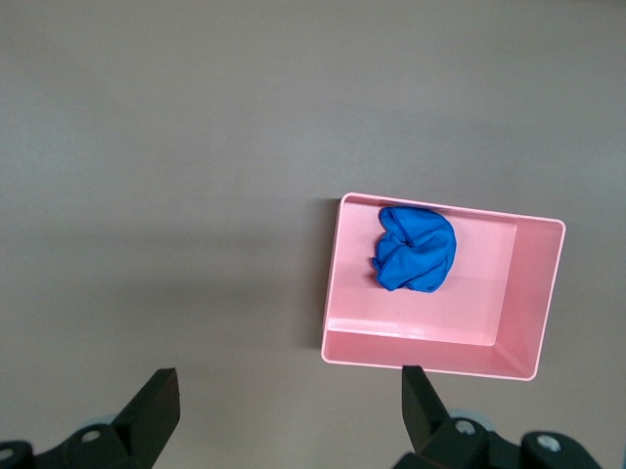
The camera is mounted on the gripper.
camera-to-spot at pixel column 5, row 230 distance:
58.8 centimetres
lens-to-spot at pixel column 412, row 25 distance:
57.9 centimetres
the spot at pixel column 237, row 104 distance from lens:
58.1 centimetres
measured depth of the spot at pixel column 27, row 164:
57.7 centimetres
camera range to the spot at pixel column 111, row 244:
59.9 centimetres
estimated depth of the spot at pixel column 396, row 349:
60.1 centimetres
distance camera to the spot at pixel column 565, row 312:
65.5 centimetres
